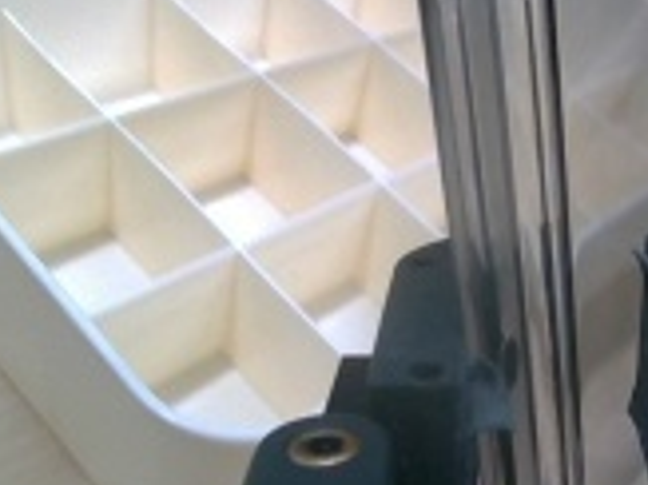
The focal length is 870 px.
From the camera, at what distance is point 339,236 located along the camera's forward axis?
282 millimetres

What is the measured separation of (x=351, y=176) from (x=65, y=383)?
0.384 ft

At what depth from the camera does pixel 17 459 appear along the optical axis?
0.823 feet

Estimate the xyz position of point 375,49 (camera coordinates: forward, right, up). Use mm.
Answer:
(343, 21, 76)

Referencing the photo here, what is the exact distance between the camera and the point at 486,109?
7.4 cm

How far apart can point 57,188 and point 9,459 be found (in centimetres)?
8.2

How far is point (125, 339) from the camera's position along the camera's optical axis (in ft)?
0.795

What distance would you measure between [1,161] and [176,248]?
53mm

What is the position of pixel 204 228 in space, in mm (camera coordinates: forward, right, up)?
(262, -33, 4)

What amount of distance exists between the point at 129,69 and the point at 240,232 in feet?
0.272

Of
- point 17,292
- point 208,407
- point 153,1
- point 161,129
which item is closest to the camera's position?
point 17,292

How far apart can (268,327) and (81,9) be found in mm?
146

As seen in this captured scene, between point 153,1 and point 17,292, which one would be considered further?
point 153,1

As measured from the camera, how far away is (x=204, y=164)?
1.059ft

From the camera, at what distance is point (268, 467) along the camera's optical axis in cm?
7.0

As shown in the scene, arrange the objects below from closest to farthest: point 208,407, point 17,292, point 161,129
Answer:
point 17,292 < point 208,407 < point 161,129

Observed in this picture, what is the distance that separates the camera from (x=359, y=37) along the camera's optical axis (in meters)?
0.348

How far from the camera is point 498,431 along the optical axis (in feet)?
0.268

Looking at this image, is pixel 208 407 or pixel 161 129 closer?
pixel 208 407

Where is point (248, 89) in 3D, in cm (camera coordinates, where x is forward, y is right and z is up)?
(31.2, -2.5, 5.3)

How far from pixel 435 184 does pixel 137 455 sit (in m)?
0.147

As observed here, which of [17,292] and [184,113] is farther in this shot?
[184,113]

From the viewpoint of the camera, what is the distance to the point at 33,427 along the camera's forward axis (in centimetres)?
25.8
